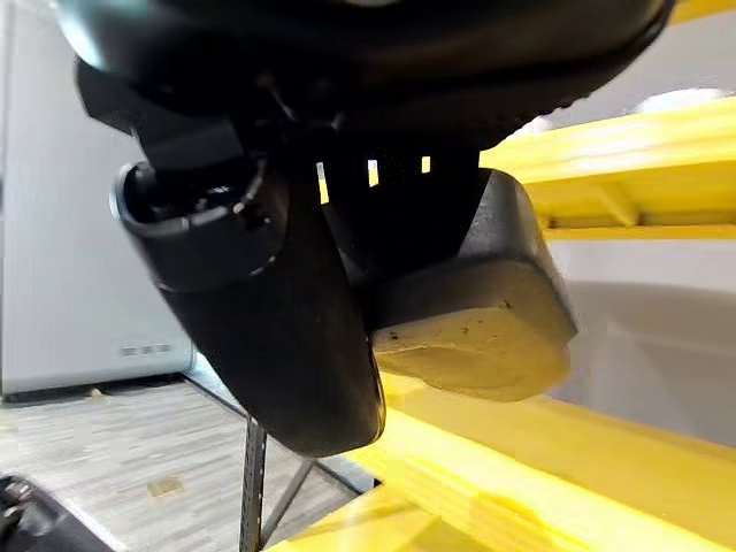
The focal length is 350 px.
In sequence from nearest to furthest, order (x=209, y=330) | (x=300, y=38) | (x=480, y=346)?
1. (x=300, y=38)
2. (x=209, y=330)
3. (x=480, y=346)

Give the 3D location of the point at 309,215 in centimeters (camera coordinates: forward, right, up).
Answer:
(6.4, -1.0, 1.3)

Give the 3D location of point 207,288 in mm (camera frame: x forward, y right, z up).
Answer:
(59, -27, 0)

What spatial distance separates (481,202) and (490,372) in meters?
0.053

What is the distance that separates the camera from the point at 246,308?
6.2 cm

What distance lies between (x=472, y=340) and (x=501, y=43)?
0.063m

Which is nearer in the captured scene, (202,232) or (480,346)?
(202,232)

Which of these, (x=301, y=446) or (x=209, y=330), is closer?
(x=209, y=330)

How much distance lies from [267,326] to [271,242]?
0.66 inches

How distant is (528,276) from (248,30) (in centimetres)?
6.8

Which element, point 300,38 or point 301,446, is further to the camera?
point 301,446

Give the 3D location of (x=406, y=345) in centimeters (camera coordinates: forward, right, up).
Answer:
(8.6, 1.0, -1.5)

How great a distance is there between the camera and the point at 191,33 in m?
0.041

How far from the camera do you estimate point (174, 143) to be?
0.176 ft

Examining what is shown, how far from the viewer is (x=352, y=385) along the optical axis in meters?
0.083

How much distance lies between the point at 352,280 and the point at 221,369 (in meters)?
0.036

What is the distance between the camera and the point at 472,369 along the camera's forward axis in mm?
106

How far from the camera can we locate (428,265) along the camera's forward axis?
7.9 centimetres

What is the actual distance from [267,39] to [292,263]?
32 millimetres

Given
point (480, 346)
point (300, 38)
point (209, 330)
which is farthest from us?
point (480, 346)

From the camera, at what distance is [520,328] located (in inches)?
3.36

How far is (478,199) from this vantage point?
0.084 metres

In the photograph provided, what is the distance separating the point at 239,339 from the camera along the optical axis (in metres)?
0.066
